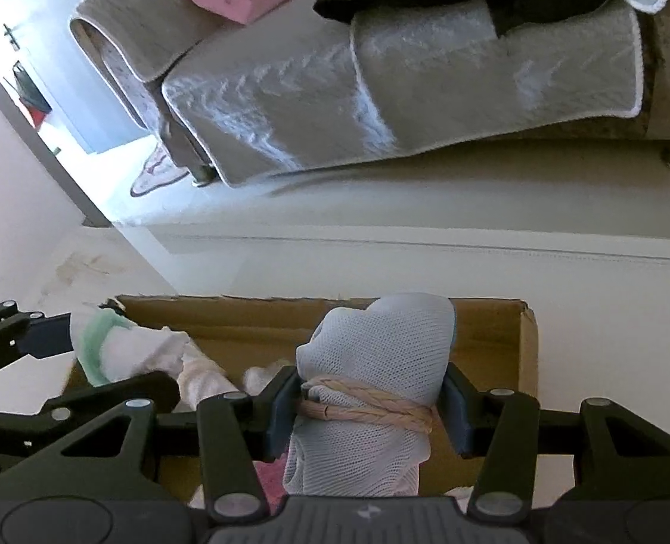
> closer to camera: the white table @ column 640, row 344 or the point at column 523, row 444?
The point at column 523, row 444
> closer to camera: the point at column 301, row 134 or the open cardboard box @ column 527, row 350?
The open cardboard box @ column 527, row 350
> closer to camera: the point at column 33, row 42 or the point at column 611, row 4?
The point at column 611, row 4
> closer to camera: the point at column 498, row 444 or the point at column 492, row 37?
The point at column 498, row 444
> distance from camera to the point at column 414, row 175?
108.4cm
